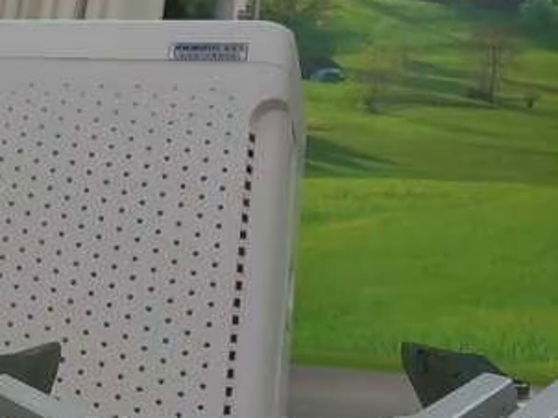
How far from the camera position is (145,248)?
600 mm

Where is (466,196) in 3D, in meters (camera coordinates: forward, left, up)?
(1.123, -0.277, 0.019)

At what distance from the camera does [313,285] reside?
111.6 cm

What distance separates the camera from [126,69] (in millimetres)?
639

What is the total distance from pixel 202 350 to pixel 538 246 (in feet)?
2.23

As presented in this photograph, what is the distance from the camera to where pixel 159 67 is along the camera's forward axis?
0.64 metres

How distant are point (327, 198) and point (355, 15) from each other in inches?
12.29

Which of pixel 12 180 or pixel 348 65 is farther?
pixel 348 65

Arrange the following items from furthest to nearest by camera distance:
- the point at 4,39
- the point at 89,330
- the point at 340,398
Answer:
the point at 340,398 > the point at 4,39 > the point at 89,330

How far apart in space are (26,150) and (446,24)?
78.1cm

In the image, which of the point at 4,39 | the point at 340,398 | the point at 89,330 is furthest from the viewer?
the point at 340,398

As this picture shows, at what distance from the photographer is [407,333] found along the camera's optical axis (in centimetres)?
108.8

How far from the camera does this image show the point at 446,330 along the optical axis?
1084mm

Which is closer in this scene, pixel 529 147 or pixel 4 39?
pixel 4 39

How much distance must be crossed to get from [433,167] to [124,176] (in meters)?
0.64

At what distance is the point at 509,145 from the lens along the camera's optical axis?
44.65 inches

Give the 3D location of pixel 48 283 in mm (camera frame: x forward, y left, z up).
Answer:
(600, 195, -63)

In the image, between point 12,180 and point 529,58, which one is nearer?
point 12,180

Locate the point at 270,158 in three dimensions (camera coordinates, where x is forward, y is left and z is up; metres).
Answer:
(0.627, 0.008, 0.044)

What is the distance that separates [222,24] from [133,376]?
311mm

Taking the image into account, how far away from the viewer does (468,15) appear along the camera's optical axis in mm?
1186

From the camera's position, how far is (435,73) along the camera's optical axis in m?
1.17

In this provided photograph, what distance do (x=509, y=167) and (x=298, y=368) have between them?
0.43m
